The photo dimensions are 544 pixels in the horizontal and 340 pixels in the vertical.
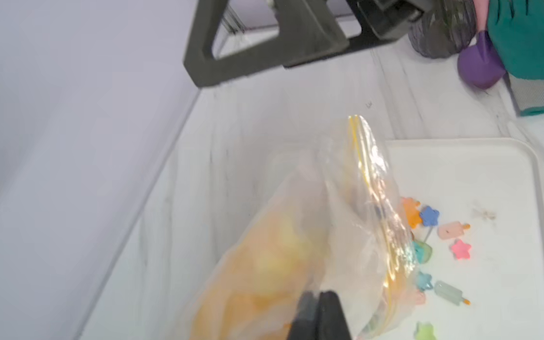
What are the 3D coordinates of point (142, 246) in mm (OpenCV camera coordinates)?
(-219, 118, 636)

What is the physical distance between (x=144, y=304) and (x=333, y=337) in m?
0.56

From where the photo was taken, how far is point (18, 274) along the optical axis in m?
0.56

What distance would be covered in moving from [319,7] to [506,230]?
355 mm

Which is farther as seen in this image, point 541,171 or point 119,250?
point 119,250

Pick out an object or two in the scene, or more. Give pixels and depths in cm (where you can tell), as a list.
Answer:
- ziploc bag [318, 242]
- purple scoop [480, 70]: 41.5 cm
- white tray [495, 293]: 32.6 cm
- teal glove [530, 40]: 39.0 cm

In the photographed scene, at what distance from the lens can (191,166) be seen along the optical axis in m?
0.66

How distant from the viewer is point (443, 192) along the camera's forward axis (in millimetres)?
392

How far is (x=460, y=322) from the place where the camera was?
1.099 ft

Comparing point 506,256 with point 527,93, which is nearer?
point 506,256

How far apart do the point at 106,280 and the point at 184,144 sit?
0.26m

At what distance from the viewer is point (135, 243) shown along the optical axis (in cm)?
64.7

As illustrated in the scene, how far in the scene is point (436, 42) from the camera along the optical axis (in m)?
0.45

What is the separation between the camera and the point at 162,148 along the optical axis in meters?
0.72

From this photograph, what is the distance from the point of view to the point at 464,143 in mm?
399

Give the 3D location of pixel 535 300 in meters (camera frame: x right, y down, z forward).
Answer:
(0.263, 0.122, 0.306)

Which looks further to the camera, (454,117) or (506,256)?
(454,117)

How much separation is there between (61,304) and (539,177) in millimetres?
713
